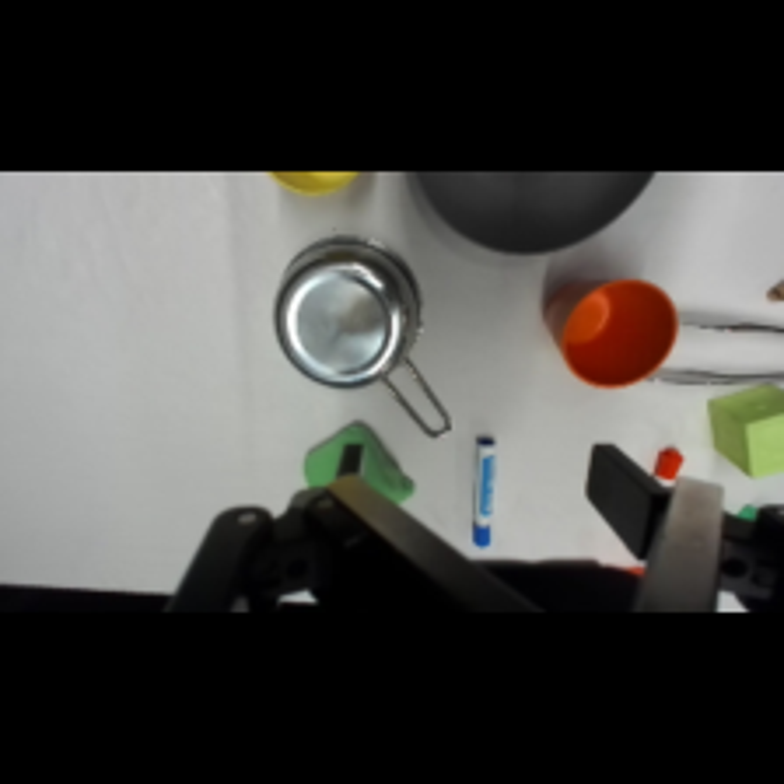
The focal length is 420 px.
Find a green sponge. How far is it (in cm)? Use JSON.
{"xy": [379, 470], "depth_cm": 39.9}
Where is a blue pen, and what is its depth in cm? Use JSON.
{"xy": [484, 449], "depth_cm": 40.7}
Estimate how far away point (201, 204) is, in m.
0.351
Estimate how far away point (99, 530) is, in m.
0.481
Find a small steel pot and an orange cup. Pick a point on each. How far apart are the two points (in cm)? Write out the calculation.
Small steel pot: at (348, 313), depth ≈ 32.4 cm
Orange cup: at (610, 337), depth ≈ 35.6 cm
Offset in the image plane ≈ 21.8 cm
Depth offset = 35.6 - 32.4 = 3.2 cm
Total distance = √(offset in the image plane² + depth offset²) = √(21.8² + 3.2²) = 22.0 cm
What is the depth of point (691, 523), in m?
0.093
